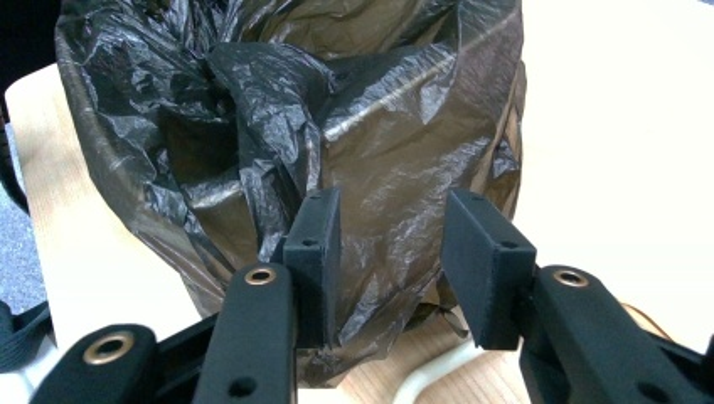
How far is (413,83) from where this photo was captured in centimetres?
11.5

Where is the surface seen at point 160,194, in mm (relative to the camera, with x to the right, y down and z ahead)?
(-66, -3, 124)

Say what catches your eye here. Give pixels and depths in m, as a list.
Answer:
- bag [388, 253]: 0.137 m

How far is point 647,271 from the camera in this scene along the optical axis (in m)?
0.21

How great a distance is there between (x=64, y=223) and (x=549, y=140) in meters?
0.39

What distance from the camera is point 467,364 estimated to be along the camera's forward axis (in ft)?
0.65

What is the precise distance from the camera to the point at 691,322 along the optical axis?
0.20 metres

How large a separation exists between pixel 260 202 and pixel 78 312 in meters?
0.23

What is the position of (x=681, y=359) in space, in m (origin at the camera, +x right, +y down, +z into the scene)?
(0.054, 0.026, 0.060)

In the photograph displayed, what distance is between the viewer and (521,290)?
0.07 metres

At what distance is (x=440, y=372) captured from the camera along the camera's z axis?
0.637 ft

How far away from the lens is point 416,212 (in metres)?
0.14

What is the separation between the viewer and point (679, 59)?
309 millimetres

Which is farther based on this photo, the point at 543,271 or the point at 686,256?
the point at 686,256

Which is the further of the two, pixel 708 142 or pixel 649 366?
pixel 708 142

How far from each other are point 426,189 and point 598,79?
268mm

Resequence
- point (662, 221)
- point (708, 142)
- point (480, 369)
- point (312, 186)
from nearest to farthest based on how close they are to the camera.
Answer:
1. point (312, 186)
2. point (480, 369)
3. point (662, 221)
4. point (708, 142)

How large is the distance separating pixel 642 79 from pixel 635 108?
3.7 centimetres
